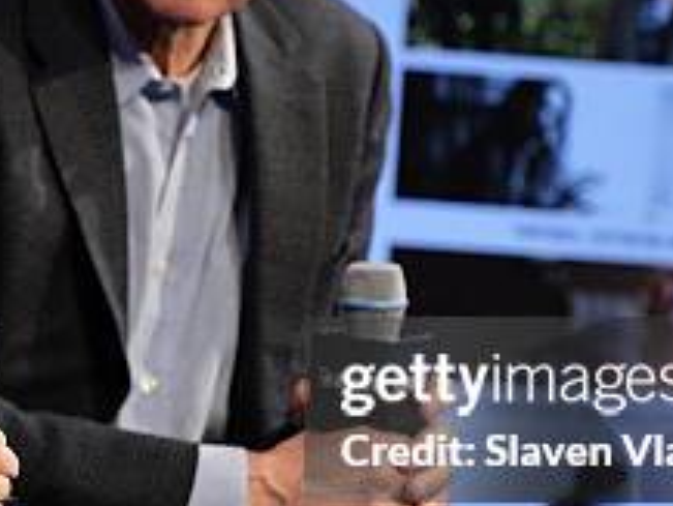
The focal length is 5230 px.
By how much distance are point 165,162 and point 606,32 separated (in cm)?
206

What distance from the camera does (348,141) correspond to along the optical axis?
6329mm

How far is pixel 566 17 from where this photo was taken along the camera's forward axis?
26.6 ft

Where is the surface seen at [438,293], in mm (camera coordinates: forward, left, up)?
(8087, -158, -62)

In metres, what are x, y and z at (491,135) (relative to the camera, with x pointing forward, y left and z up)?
(8.10, -0.24, 0.18)

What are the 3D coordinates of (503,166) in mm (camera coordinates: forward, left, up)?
(8101, -259, 134)

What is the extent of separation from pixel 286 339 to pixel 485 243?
1.97m

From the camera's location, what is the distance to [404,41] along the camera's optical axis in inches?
319

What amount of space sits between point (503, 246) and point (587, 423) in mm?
2433

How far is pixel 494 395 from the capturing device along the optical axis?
18.5ft

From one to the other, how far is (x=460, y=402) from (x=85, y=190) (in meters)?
0.60

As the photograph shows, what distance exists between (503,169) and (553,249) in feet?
0.48

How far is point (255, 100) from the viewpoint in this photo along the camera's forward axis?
618cm

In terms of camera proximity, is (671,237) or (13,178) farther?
(671,237)

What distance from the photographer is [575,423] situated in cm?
565

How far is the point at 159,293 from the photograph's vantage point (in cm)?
611

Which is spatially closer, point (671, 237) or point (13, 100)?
point (13, 100)

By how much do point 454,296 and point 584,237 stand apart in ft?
0.73

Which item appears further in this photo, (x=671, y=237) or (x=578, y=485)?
(x=671, y=237)

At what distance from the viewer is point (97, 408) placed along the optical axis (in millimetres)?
5998

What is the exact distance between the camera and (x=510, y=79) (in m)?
8.11
